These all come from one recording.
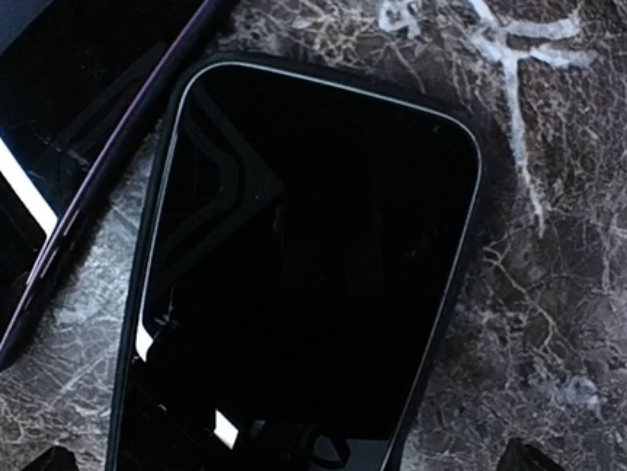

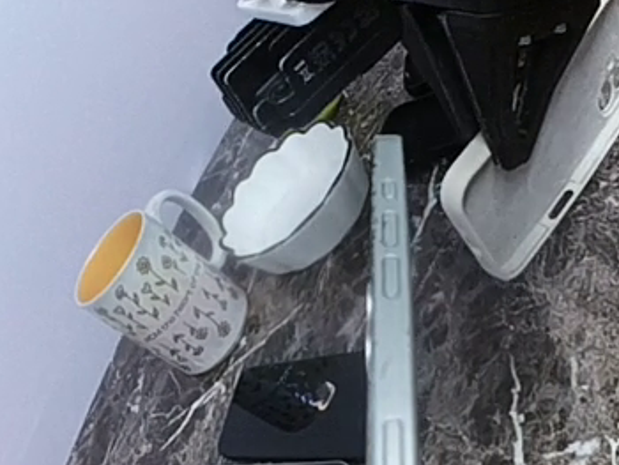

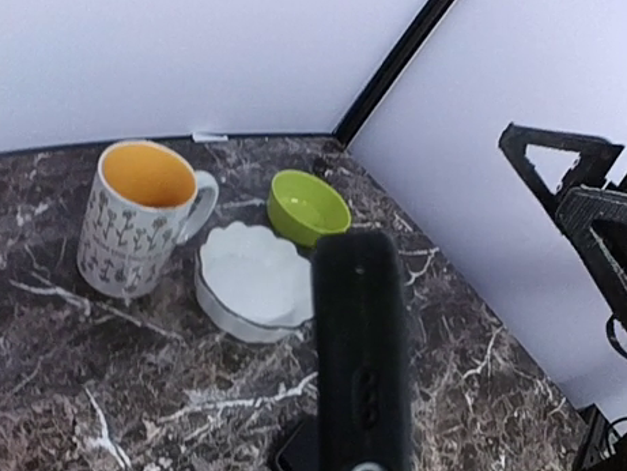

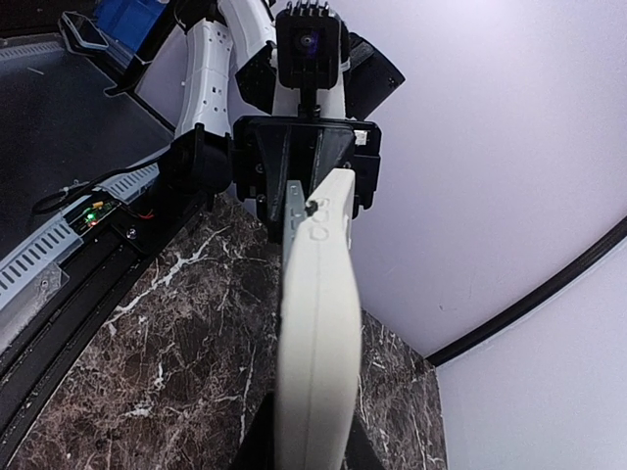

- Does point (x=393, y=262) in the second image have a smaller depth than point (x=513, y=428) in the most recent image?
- Yes
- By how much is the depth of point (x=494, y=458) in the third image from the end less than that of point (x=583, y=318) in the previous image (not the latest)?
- 43.2cm
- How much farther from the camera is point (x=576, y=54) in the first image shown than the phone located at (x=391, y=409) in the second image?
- 2.4cm
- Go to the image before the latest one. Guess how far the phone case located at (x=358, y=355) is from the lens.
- 5.5cm
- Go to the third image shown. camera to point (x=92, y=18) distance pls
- 43.6cm
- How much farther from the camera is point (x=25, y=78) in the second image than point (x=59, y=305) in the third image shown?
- 27.0cm
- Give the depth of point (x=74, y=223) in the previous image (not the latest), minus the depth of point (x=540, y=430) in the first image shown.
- 30.9cm
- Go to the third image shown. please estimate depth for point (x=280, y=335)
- 44.8cm
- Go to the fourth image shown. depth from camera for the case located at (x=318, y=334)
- 4.6cm
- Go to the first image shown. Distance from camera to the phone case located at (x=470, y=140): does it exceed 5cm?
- Yes
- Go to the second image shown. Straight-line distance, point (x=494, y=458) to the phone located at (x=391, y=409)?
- 21.9cm
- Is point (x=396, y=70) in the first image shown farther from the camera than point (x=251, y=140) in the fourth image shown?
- No
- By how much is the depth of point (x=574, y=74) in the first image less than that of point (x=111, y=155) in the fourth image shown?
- 34.4cm
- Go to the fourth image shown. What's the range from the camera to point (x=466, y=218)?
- 64.6cm
